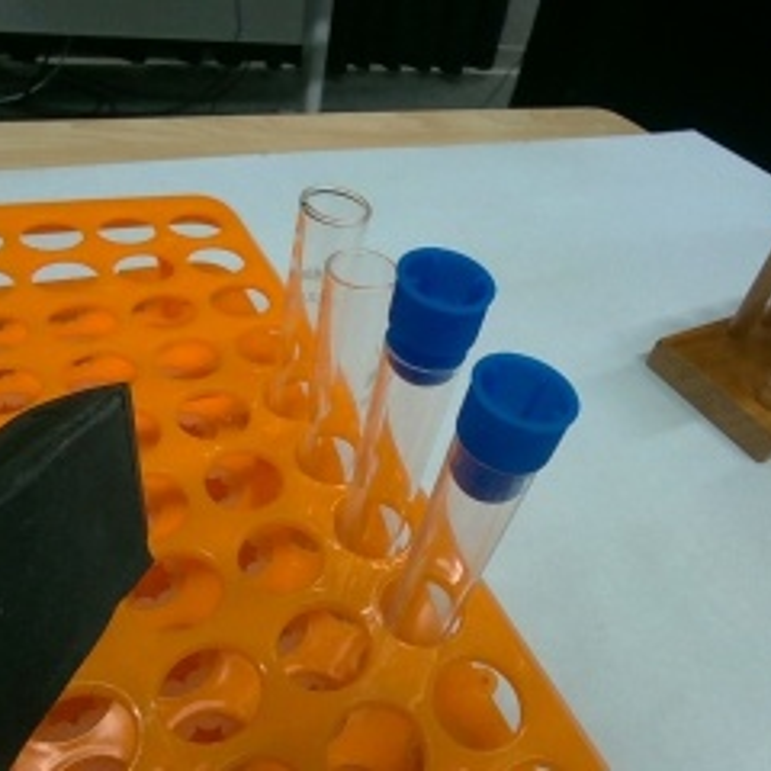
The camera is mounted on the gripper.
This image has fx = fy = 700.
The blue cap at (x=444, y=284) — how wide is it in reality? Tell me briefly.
The blue cap at (x=444, y=284): about 0.6 in.
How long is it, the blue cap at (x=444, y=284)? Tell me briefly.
Around 0.8 in, longest side.
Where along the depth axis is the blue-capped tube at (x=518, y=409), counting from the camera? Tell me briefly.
It's 4.0 in away.
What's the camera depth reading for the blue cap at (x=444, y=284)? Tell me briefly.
I'd estimate 4.5 in.
